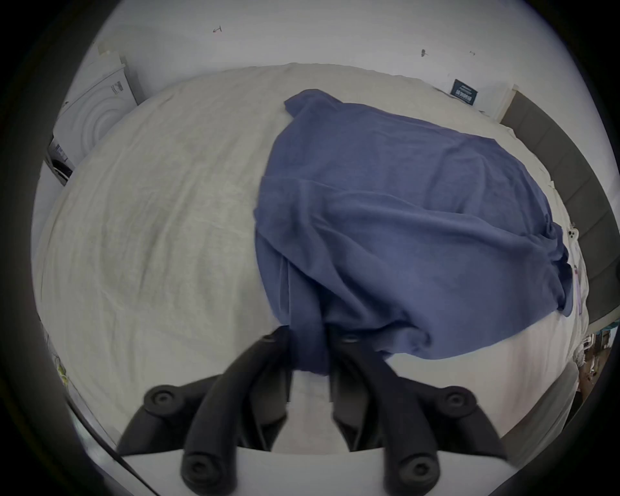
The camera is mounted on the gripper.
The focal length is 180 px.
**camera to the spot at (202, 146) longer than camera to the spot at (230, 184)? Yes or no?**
yes

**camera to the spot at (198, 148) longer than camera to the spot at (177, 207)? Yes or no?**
yes

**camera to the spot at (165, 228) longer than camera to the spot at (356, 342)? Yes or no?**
yes

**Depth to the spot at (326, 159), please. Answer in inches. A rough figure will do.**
8 inches

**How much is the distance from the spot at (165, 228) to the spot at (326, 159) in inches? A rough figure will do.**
8 inches

